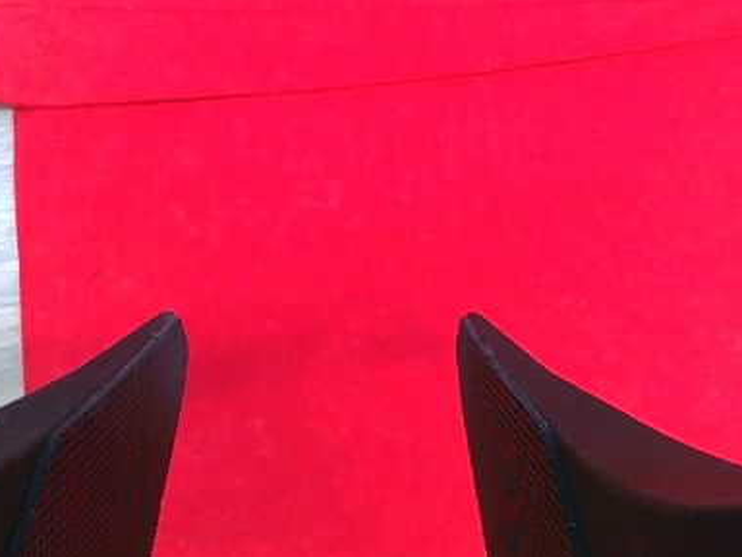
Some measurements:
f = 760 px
(1) How big is the gap between the gripper tips and the red cloth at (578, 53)?
(1) 14 cm
(2) 9 cm
(3) 23 cm
(4) 38 cm
Solution: (1)
